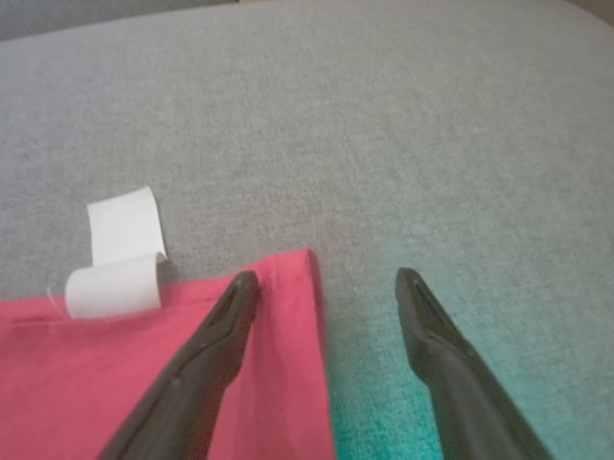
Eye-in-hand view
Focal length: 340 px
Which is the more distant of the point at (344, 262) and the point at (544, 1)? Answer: The point at (544, 1)
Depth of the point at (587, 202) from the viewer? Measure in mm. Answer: ~142 millimetres
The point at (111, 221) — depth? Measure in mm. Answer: ~134 millimetres
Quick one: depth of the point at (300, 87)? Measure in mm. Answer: ~180 millimetres
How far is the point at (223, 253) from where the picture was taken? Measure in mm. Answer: ~128 millimetres
